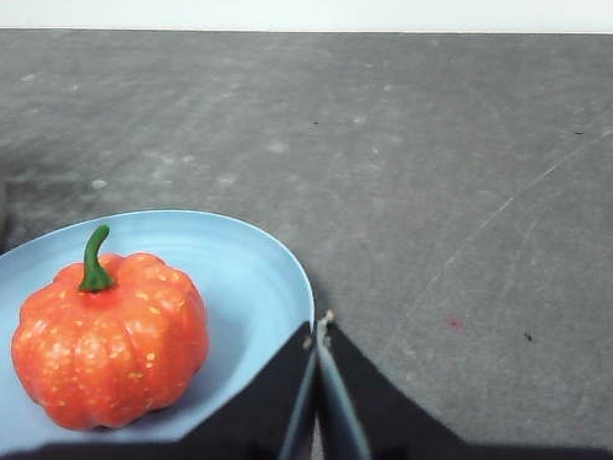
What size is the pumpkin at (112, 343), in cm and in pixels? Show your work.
True span ≈ 7.7 cm
Endpoints: (75, 264), (145, 413)
Span in the image = √((145 - 75)² + (413 - 264)²) = 165 px
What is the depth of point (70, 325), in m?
0.227
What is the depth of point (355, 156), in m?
0.453
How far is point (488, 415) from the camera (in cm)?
24.8
